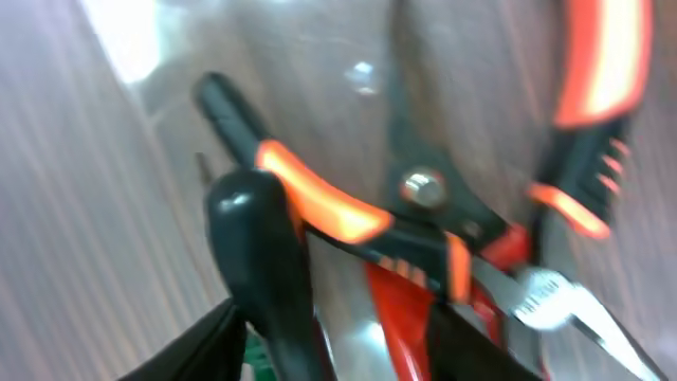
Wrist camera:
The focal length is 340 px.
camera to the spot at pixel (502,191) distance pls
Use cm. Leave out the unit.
11.2
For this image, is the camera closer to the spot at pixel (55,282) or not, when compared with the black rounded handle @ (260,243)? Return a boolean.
False
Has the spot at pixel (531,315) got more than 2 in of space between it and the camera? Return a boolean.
True
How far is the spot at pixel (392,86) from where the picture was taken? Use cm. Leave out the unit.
11.0
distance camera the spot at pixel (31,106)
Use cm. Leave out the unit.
12.8
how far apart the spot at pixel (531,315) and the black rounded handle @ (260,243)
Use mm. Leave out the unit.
72
